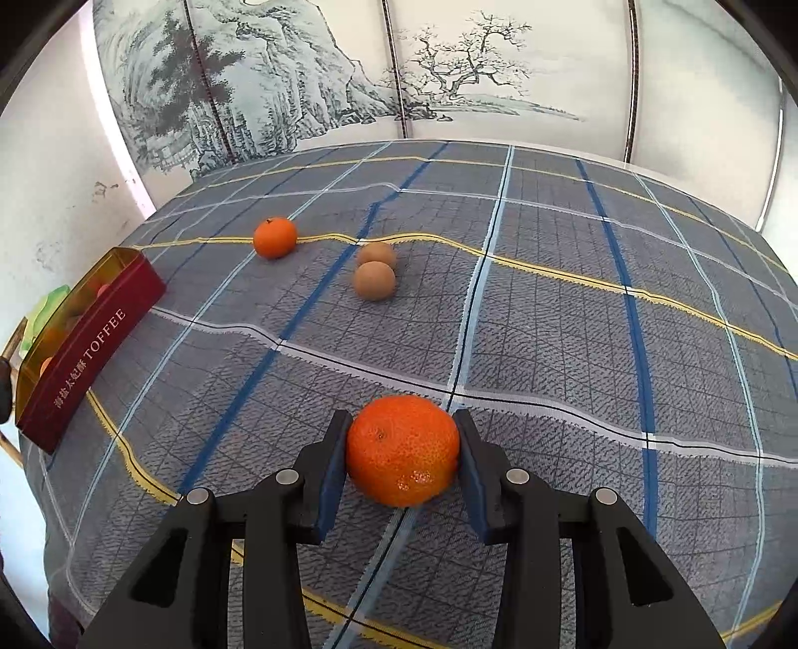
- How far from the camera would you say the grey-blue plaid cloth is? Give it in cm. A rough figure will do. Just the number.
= 16
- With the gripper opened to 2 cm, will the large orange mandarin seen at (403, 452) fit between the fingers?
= No.
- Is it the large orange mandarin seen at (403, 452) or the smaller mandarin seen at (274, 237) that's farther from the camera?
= smaller mandarin
